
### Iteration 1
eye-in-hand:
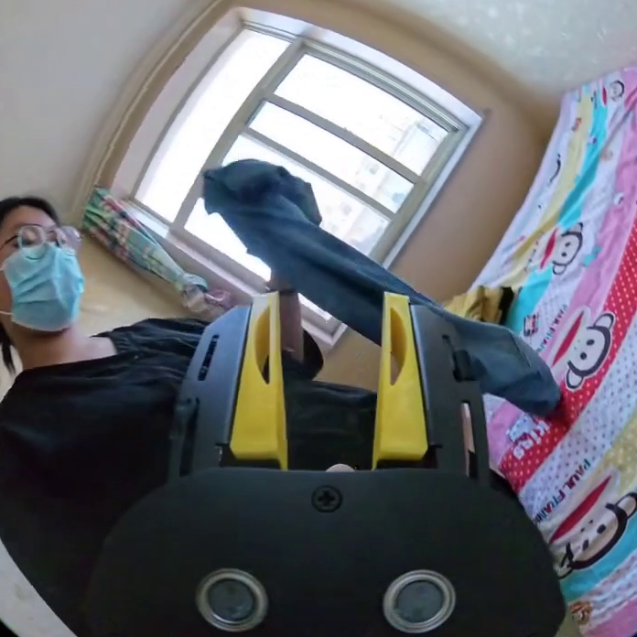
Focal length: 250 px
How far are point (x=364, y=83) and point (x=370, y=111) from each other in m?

~0.20 m

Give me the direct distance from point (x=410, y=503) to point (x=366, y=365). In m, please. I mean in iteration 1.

~1.48 m


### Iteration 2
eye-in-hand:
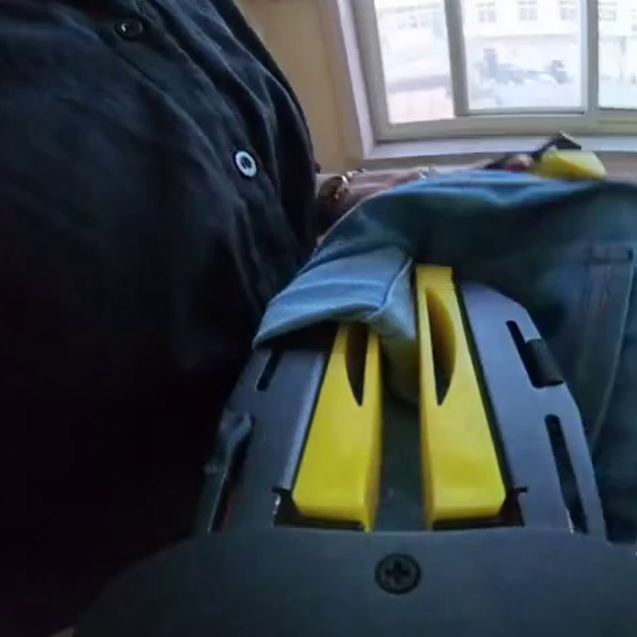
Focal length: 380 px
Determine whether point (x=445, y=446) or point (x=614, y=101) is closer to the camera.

point (x=445, y=446)

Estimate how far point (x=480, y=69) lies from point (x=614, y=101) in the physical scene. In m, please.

~0.48 m


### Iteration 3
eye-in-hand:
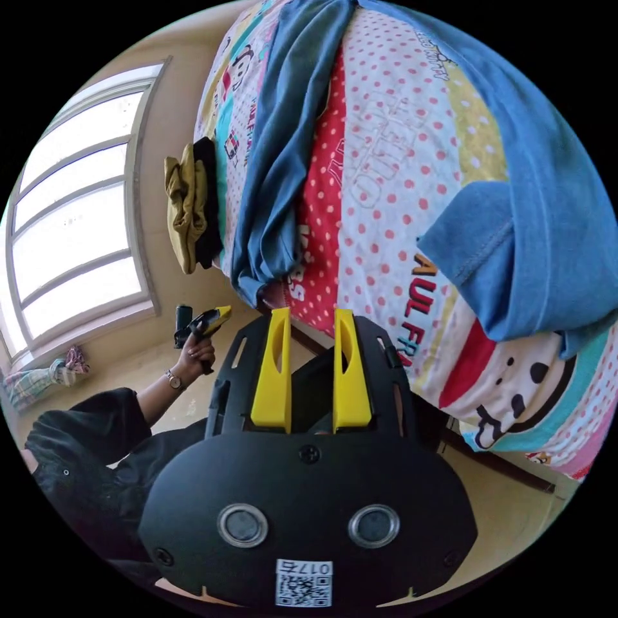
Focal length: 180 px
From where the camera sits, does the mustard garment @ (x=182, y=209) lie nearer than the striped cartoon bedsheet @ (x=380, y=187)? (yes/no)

no


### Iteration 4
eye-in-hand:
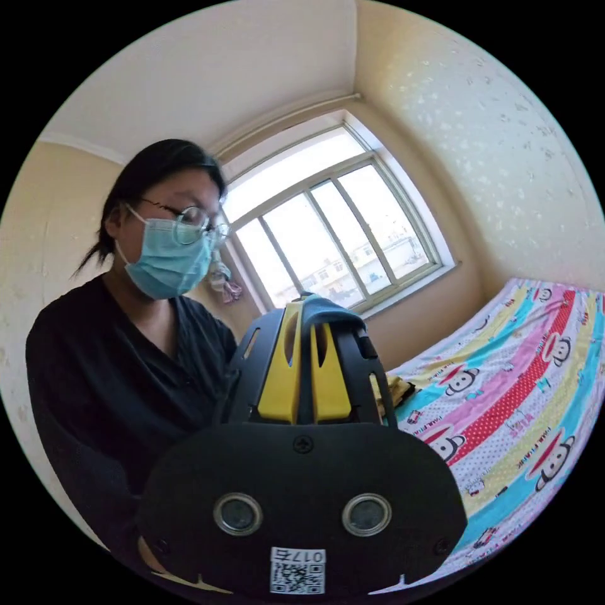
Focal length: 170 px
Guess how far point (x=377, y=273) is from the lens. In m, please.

~1.33 m

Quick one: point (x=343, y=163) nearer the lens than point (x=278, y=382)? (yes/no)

no

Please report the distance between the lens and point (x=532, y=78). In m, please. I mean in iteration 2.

~0.93 m

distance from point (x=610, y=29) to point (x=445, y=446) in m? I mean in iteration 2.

~1.40 m

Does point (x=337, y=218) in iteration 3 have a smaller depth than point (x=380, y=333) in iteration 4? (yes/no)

yes

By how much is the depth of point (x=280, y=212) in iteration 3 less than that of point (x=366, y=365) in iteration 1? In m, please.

1.29 m

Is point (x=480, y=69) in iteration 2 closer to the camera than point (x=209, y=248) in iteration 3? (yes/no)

no

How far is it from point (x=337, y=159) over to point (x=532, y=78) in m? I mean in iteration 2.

~0.74 m

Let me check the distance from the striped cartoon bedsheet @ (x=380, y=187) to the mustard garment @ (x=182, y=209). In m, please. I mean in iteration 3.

~0.39 m

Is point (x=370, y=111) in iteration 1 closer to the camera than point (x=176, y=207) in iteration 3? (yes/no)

no

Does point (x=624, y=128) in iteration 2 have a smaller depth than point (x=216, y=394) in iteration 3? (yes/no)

no

